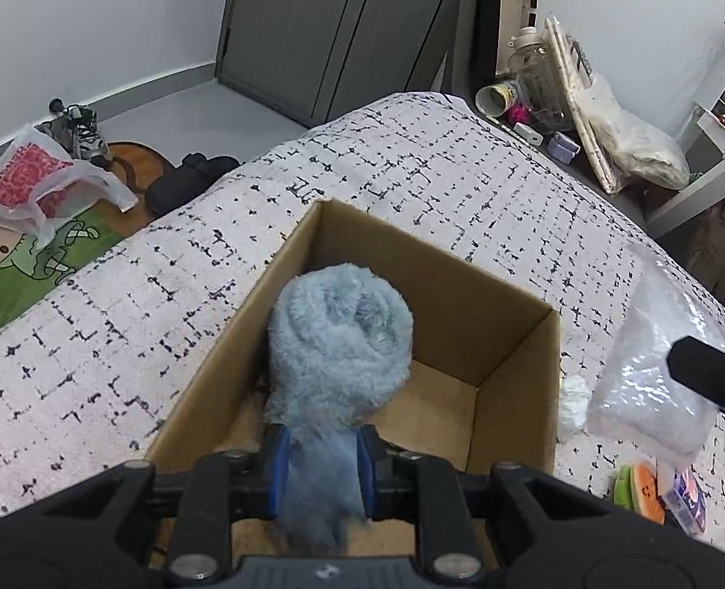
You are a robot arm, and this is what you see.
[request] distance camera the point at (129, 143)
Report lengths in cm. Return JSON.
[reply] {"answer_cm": 109.1}
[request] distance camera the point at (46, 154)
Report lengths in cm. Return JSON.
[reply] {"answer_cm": 79.1}
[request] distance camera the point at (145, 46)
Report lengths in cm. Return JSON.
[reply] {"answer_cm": 110.9}
